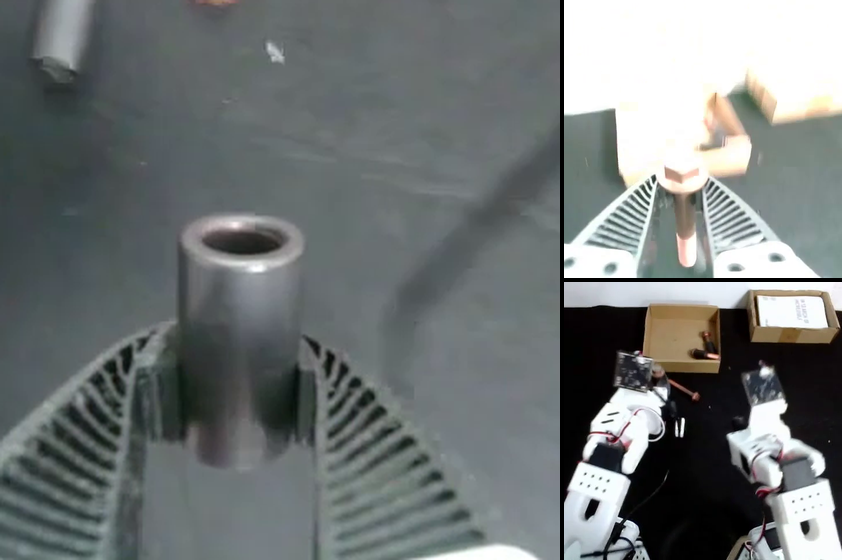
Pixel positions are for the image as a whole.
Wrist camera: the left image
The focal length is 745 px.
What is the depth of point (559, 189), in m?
0.26
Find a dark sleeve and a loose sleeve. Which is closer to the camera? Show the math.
Dark sleeve: pixel (242, 282), depth ~ 10.8 cm
Loose sleeve: pixel (65, 25), depth ~ 25.8 cm
Comparison: 10.8 < 25.8
Closer: dark sleeve
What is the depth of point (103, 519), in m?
0.09
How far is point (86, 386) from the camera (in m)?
0.11
